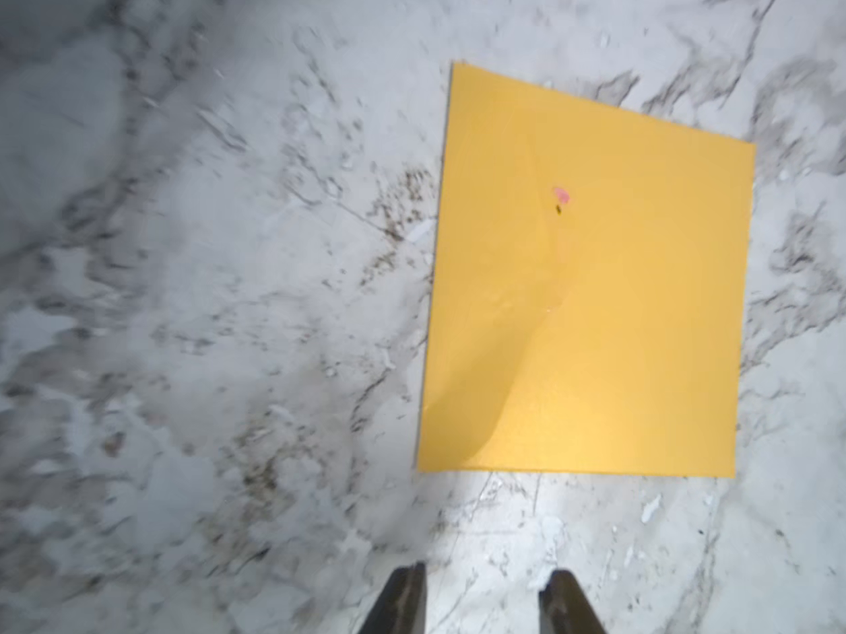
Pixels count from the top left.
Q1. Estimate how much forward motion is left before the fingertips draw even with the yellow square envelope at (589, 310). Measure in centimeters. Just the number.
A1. 6.5

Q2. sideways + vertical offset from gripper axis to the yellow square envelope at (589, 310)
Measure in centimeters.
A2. right: 3.4, up: 3.0

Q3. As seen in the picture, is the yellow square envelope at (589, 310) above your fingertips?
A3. yes

